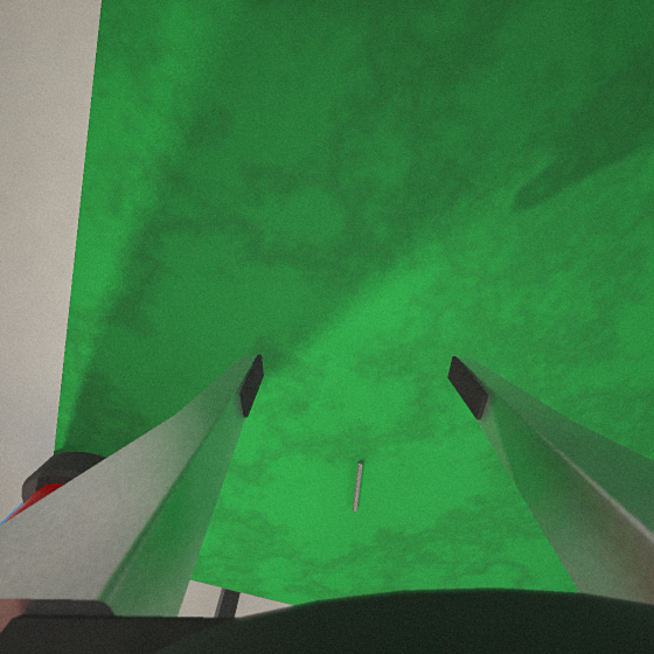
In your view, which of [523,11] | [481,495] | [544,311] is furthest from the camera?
[481,495]

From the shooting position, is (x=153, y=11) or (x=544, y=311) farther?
(x=544, y=311)

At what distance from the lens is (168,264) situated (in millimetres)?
161

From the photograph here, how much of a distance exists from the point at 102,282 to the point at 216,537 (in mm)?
270

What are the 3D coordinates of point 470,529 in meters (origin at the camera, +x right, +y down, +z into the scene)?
(0.143, 0.202, 0.266)

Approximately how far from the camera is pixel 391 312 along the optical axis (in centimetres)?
17.2

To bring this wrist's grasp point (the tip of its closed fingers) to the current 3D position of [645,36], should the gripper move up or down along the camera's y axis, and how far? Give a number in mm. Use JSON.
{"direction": "up", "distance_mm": 142}

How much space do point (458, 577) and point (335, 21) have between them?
0.480m

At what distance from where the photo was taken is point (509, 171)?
5.49 inches

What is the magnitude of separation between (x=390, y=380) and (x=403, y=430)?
1.99 inches

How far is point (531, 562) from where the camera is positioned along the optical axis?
0.946ft

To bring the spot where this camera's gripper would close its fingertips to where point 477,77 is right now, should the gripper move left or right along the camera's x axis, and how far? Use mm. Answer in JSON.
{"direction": "right", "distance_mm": 60}

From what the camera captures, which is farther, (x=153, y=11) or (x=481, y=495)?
(x=481, y=495)

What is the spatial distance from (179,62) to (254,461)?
0.857ft

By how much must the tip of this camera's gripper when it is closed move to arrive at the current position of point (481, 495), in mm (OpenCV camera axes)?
(132, 141, 151)

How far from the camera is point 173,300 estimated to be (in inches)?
6.71

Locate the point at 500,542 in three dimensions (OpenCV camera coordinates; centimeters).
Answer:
(17.8, 22.2, 27.4)

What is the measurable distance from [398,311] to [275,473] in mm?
179

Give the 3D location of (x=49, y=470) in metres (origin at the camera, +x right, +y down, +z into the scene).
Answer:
(-0.220, 0.113, 0.211)

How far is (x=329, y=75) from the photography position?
4.90 inches

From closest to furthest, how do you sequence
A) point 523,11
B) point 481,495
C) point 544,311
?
point 523,11
point 544,311
point 481,495

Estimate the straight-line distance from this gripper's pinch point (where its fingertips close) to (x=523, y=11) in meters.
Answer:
0.169

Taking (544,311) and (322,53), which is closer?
(322,53)

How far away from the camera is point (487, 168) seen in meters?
0.139

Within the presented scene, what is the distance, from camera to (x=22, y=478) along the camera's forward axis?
1.453 m

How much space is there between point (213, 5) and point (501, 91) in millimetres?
135

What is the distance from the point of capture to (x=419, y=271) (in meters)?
0.161
